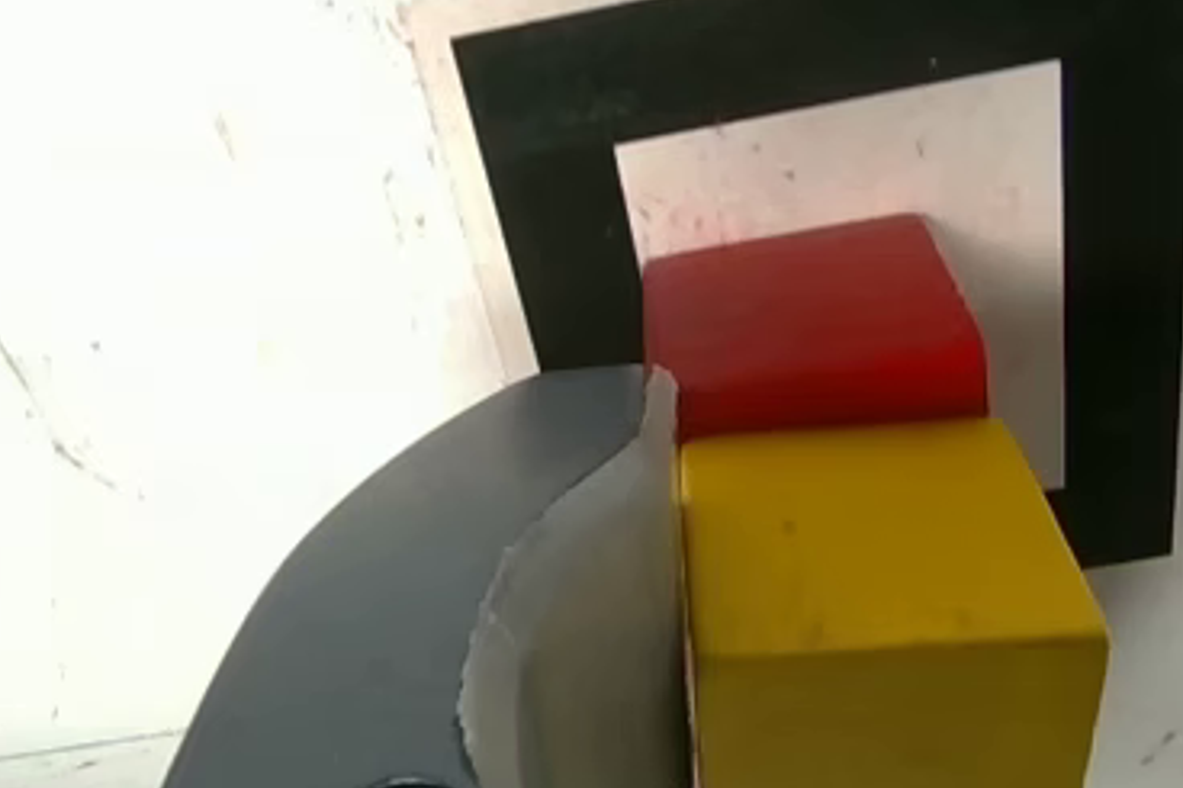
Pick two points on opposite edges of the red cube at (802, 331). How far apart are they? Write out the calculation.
True span ≈ 4.1 cm
Opposite edges: (647, 350), (972, 312)
Apparent span = √((972 - 647)² + (350 - 312)²) = 327 px
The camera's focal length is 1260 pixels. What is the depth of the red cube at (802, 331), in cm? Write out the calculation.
Depth = focal length · true span / apparent span = 1260 · 4.1 / 327 = 15.8 cm
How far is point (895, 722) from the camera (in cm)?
12.2
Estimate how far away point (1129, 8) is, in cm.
16.4
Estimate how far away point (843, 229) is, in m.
0.178
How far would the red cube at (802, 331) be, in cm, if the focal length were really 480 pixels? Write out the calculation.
Depth = focal length · true span / apparent span = 480 · 4.1 / 327 = 6.0 cm
